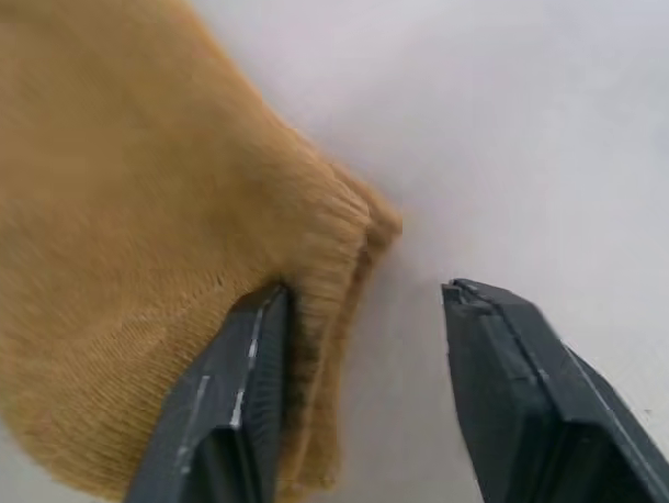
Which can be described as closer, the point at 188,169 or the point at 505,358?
the point at 505,358

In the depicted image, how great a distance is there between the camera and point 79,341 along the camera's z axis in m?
0.091

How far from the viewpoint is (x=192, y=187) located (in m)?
0.104

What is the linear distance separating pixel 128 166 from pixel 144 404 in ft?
0.190

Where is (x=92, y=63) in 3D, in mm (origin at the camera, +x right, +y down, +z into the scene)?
(-65, -51, 115)

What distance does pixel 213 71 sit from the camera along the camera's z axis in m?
0.108

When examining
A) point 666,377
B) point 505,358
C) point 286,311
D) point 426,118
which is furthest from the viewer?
point 426,118

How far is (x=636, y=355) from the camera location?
110 millimetres

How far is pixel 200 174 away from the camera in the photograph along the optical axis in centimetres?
10.4

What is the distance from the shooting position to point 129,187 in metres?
0.105

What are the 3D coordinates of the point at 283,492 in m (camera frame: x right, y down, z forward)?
(-0.010, 0.047, 0.084)

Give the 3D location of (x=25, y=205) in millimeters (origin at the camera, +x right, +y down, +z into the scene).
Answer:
(-75, -11, 102)

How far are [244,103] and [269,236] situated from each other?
0.114 ft

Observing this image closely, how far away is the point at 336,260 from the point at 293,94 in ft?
0.242

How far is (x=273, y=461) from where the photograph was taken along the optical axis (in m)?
0.073

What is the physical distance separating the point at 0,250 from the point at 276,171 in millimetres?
67

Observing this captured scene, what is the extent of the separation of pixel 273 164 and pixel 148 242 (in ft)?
0.115

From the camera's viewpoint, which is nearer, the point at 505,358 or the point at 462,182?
the point at 505,358

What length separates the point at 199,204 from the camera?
103 mm

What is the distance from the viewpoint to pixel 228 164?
3.99 inches

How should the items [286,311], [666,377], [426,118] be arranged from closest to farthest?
[286,311]
[666,377]
[426,118]

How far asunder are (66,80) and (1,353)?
2.84 inches
